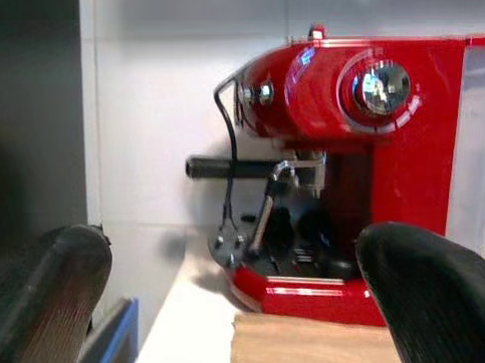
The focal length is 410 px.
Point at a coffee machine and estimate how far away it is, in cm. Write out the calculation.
Pixel: (387, 125)
Endpoints: (323, 320), (362, 38)
Size in pixels = √((362 - 323)² + (320 - 38)²) = 285 px
Real size ≈ 27.1 cm
Depth = focal length × real size / size in pixels = 410 × 27.1 / 285 = 39.0 cm
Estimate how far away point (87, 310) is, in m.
0.09
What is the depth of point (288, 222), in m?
0.58
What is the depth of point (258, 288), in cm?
42.3
